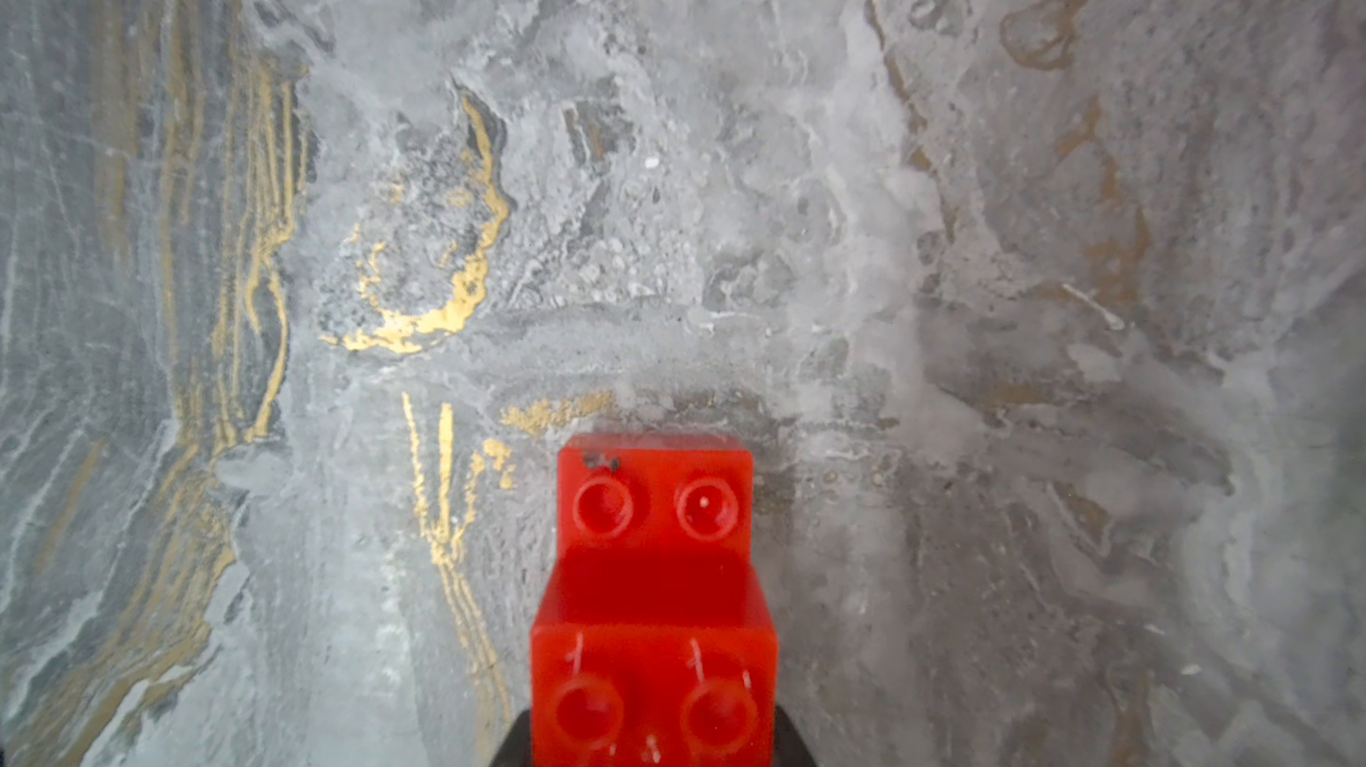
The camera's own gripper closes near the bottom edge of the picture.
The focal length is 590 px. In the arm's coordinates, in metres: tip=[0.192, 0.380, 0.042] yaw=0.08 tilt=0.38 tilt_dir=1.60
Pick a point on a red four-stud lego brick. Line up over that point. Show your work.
Red four-stud lego brick: at (656, 636)
Spot straight below the gripper: (659, 743)
Gap right in the picture: about -0.001 m
Gap up in the picture: about 0.024 m
Picture right, in the arm's axes = (cos(yaw), sin(yaw)) = (cos(0.08), sin(0.08)) = (0.997, 0.080)
Picture up, in the arm's axes = (-sin(yaw), cos(yaw)) = (-0.080, 0.997)
Move = gap right * picture right + gap up * picture up = -0.001 * (0.997, 0.080) + 0.024 * (-0.080, 0.997) = (-0.003, 0.024) m
New position = tip + move = (0.192, 0.380) + (-0.003, 0.024) = (0.189, 0.404) m
Distance to move = sqrt((-0.003)^2 + 0.024^2) = 0.024 m
Lined up already (within 0.02 m)? 0.024 >= 0.02, so no
